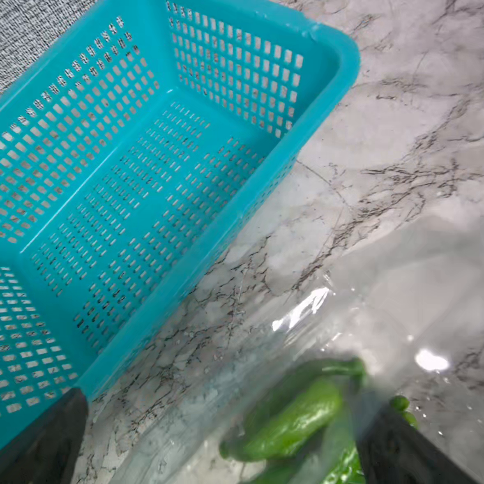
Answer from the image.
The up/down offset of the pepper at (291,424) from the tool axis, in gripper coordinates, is 3.8 inches down.
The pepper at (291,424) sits 4.8 inches from the gripper's fingertips.
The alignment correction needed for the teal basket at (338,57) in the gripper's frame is 3.2 inches right and 4.2 inches up.
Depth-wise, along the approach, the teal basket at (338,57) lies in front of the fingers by 5.7 inches.
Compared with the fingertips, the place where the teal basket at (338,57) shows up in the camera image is higher.
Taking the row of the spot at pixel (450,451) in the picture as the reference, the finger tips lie above it.
